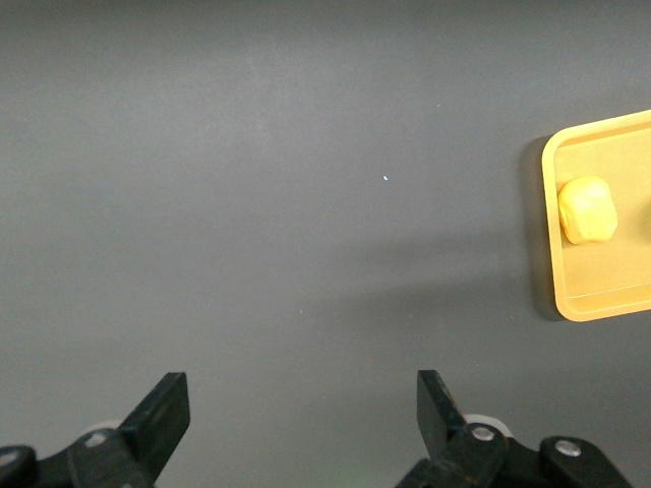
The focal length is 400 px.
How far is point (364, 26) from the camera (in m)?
0.49
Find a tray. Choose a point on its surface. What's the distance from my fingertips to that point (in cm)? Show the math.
Where the fingertips would meet: at (303, 397), depth: about 16.4 cm
Tray: at (602, 280), depth: about 55.1 cm
Ahead = object depth - fingertip depth = 55.1 - 16.4 = 38.7 cm
Right of the fingertips: about 39.7 cm
Down from the fingertips: about -1.7 cm
Total distance = sqrt(ahead^2 + right^2 + down^2) = sqrt(38.7^2 + 39.7^2 + (-1.7)^2) = 55.5 cm
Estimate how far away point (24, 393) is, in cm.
62.0
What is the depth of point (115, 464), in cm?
9.1
